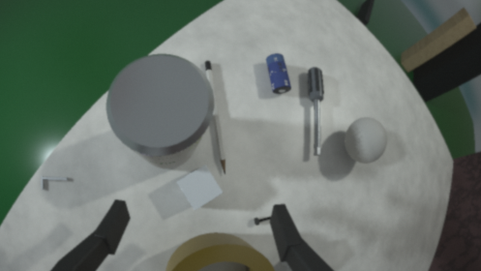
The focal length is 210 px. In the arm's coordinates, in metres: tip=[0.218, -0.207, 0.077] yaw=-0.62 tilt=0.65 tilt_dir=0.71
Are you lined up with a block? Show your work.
Block: pixel (199, 187)
Spot straight below the gripper: (191, 204)
Gap right in the picture: about 0.009 m
Gap up in the picture: about 0.017 m
Picture right, in the arm's axes = (cos(yaw), sin(yaw)) = (cos(-0.62), sin(-0.62)) = (0.814, -0.581)
Picture up, in the arm's axes = (-sin(yaw), cos(yaw)) = (0.581, 0.814)
Move = gap right * picture right + gap up * picture up = 0.009 * (0.814, -0.581) + 0.017 * (0.581, 0.814) = (0.017, 0.009) m
Target = tip + move = (0.218, -0.207) + (0.017, 0.009) = (0.235, -0.198) m
Length of the move = sqrt(0.017^2 + 0.009^2) = 0.019 m
Lined up (within 0.02 m)? 0.019 < 0.02, so yes
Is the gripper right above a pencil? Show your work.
Pencil: pixel (216, 118)
Spot straight below the gripper: (191, 204)
Gap right in the picture: about 0.029 m
Gap up in the picture: about 0.095 m
Picture right, in the arm's axes = (cos(yaw), sin(yaw)) = (cos(-0.62), sin(-0.62)) = (0.814, -0.581)
Picture up, in the arm's axes = (-sin(yaw), cos(yaw)) = (0.581, 0.814)
Move = gap right * picture right + gap up * picture up = 0.029 * (0.814, -0.581) + 0.095 * (0.581, 0.814) = (0.079, 0.060) m
Target = tip + move = (0.218, -0.207) + (0.079, 0.060) = (0.297, -0.147) m
Length of the move = sqrt(0.079^2 + 0.060^2) = 0.099 m
Lined up (within 0.02 m)? 0.099 >= 0.02, so no
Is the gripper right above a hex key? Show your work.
Hex key: pixel (51, 178)
Spot straight below the gripper: (191, 204)
Gap right in the picture: about -0.167 m
Gap up in the picture: about 0.011 m
Picture right, in the arm's axes = (cos(yaw), sin(yaw)) = (cos(-0.62), sin(-0.62)) = (0.814, -0.581)
Picture up, in the arm's axes = (-sin(yaw), cos(yaw)) = (0.581, 0.814)
Move = gap right * picture right + gap up * picture up = -0.167 * (0.814, -0.581) + 0.011 * (0.581, 0.814) = (-0.130, 0.106) m
Target = tip + move = (0.218, -0.207) + (-0.130, 0.106) = (0.088, -0.101) m
Length of the move = sqrt((-0.130)^2 + 0.106^2) = 0.168 m
Lined up (within 0.02 m)? 0.168 >= 0.02, so no
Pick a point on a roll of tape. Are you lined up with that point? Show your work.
Roll of tape: pixel (215, 252)
Spot straight below the gripper: (191, 204)
Gap right in the picture: about 0.021 m
Gap up in the picture: about -0.043 m
Picture right, in the arm's axes = (cos(yaw), sin(yaw)) = (cos(-0.62), sin(-0.62)) = (0.814, -0.581)
Picture up, in the arm's axes = (-sin(yaw), cos(yaw)) = (0.581, 0.814)
Move = gap right * picture right + gap up * picture up = 0.021 * (0.814, -0.581) + (-0.043) * (0.581, 0.814) = (-0.008, -0.047) m
Target = tip + move = (0.218, -0.207) + (-0.008, -0.047) = (0.210, -0.254) m
Length of the move = sqrt((-0.008)^2 + (-0.047)^2) = 0.048 m
Lined up (within 0.02 m)? 0.048 >= 0.02, so no
